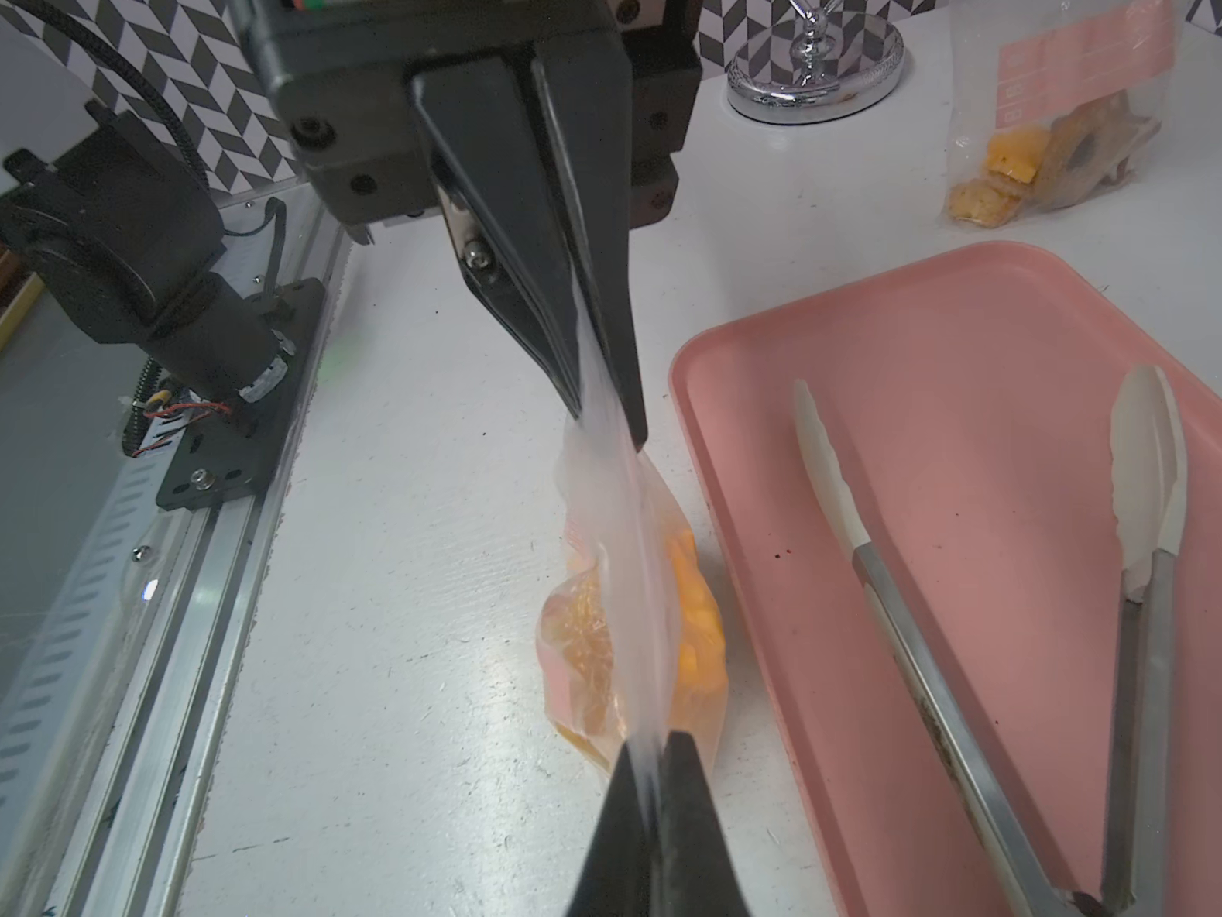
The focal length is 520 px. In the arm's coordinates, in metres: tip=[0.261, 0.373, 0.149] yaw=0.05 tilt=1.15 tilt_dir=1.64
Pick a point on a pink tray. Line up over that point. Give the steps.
Pink tray: pixel (966, 360)
Going straight down, the gripper lands at: (642, 854)
Gap right in the image ≈ 0.195 m
Gap up in the image ≈ 0.220 m
Image right, in the arm's axes = (cos(yaw), sin(yaw)) = (cos(0.05), sin(0.05)) = (0.999, 0.050)
Image up, in the arm's axes = (-sin(yaw), cos(yaw)) = (-0.050, 0.999)
Move = gap right × image right + gap up × image up = 0.195 × (0.999, 0.050) + 0.220 × (-0.050, 0.999) = (0.184, 0.230) m
Goal = tip + move = (0.261, 0.373) + (0.184, 0.230) = (0.445, 0.603) m
Distance to move = √(0.184² + 0.230²) = 0.295 m
Lined up already (within 0.02 m)? 0.295 ≥ 0.02, so no
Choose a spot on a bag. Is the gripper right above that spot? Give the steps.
Bag: pixel (1064, 56)
Going straight down, the gripper lands at: (642, 854)
Gap right in the image ≈ 0.246 m
Gap up in the image ≈ 0.333 m
Image right, in the arm's axes = (cos(yaw), sin(yaw)) = (cos(0.05), sin(0.05)) = (0.999, 0.050)
Image up, in the arm's axes = (-sin(yaw), cos(yaw)) = (-0.050, 0.999)
Move = gap right × image right + gap up × image up = 0.246 × (0.999, 0.050) + 0.333 × (-0.050, 0.999) = (0.229, 0.345) m
Goal = tip + move = (0.261, 0.373) + (0.229, 0.345) = (0.490, 0.718) m
Distance to move = √(0.229² + 0.345²) = 0.414 m
Lined up (within 0.02 m)? 0.414 ≥ 0.02, so no
